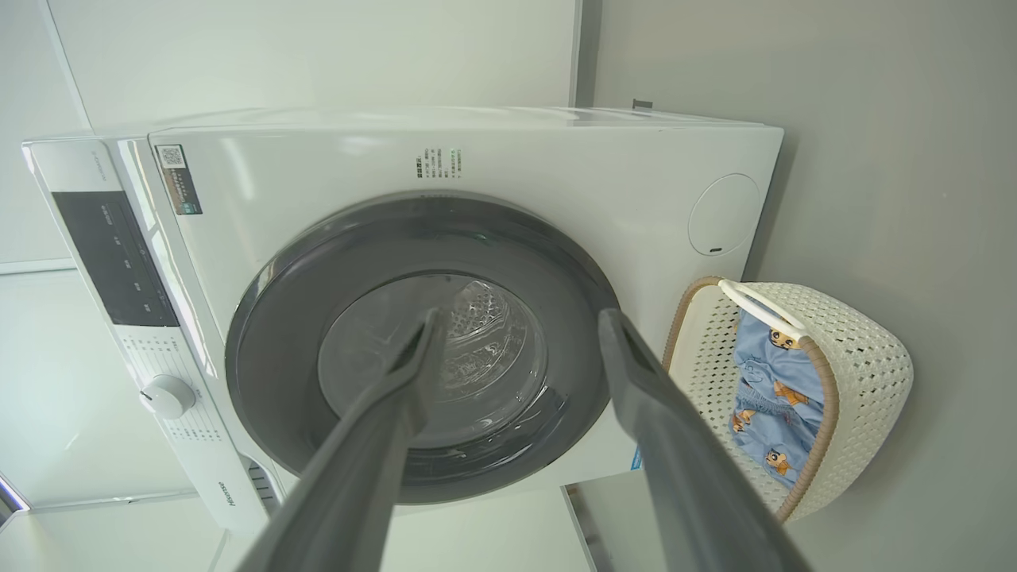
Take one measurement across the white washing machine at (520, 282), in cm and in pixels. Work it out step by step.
Actual span: about 76.1 cm
Endpoints: (115, 339), (749, 250)
Span in pixels = sqrt((749 - 115)^2 + (339 - 250)^2) = 640 px
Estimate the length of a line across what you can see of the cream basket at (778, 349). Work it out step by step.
Actual span: about 22.9 cm
Endpoints: (726, 280), (865, 466)
Span in pixels = sqrt((865 - 726)^2 + (466 - 280)^2) = 232 px
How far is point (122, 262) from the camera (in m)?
0.361
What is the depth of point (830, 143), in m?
0.423
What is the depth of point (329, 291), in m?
0.395
